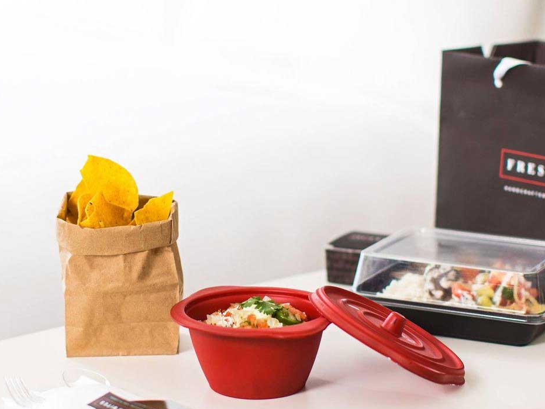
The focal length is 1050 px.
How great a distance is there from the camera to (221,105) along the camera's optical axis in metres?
1.64

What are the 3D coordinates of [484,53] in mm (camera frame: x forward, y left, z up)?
(1357, -267, 191)

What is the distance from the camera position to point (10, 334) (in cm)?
119

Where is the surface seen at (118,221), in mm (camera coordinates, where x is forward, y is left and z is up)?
(940, 139, -15)

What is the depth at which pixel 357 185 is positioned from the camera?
1536 millimetres

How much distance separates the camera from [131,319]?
3.07 ft

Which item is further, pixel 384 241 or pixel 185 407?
pixel 384 241

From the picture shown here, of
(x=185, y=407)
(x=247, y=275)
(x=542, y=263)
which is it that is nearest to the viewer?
(x=185, y=407)

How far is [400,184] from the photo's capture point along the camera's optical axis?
5.20ft

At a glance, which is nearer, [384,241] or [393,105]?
[384,241]

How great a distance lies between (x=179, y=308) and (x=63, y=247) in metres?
0.13

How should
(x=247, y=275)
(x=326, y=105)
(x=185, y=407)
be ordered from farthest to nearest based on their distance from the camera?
(x=326, y=105), (x=247, y=275), (x=185, y=407)

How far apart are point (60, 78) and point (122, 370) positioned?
3.37 ft

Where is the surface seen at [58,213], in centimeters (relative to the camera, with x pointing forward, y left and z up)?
(97, 20, -1)

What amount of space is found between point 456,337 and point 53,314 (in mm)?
488

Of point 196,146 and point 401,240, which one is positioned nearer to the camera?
point 401,240

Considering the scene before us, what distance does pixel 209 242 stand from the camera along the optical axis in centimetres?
136

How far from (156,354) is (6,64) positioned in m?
1.16

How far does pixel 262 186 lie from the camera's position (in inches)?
57.0

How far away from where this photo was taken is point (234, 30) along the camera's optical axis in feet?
6.49

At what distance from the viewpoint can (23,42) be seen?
2.23 m

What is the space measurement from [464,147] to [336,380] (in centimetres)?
46

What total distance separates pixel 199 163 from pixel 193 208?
3.4 inches
